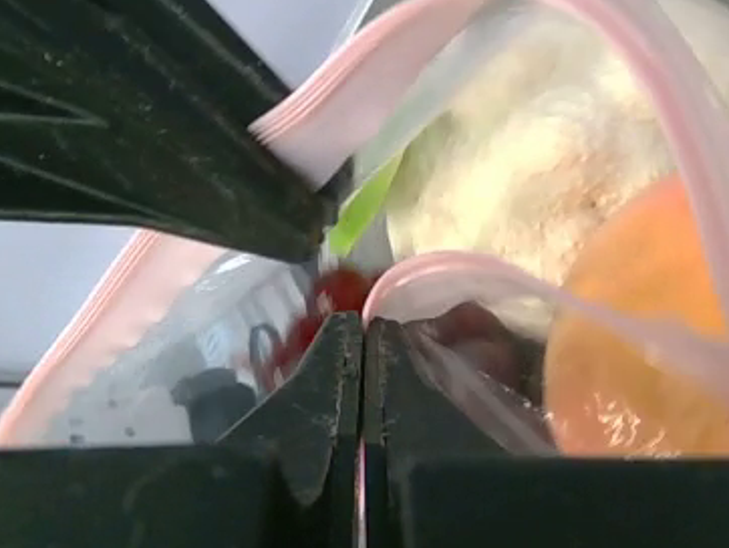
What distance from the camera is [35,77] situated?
3.75 inches

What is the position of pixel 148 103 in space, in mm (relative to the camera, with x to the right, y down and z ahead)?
(-28, -22, 100)

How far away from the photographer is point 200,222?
0.122 m

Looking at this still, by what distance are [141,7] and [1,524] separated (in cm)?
8.3

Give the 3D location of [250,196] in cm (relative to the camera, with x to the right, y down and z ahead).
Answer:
(-1.6, -1.1, 11.3)

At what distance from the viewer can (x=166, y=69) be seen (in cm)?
10.3

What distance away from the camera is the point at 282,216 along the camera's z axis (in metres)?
0.117

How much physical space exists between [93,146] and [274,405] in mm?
44

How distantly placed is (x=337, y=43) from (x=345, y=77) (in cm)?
58.2

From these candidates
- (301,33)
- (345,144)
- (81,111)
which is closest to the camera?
(81,111)

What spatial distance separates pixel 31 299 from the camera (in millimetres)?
725

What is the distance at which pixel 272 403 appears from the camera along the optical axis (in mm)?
100

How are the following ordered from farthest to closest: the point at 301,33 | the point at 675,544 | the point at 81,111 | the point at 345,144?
the point at 301,33 → the point at 345,144 → the point at 81,111 → the point at 675,544

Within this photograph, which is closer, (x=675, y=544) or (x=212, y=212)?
(x=675, y=544)

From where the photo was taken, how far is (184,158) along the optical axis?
0.106 metres

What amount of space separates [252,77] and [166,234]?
41 mm

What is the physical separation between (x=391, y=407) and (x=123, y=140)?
1.97 inches

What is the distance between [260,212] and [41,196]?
37 mm

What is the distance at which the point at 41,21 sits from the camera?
0.302 ft

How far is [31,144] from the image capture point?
11.5 centimetres

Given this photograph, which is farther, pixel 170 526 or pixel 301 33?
pixel 301 33

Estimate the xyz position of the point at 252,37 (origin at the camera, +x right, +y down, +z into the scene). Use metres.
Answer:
(-0.094, -0.198, 0.655)
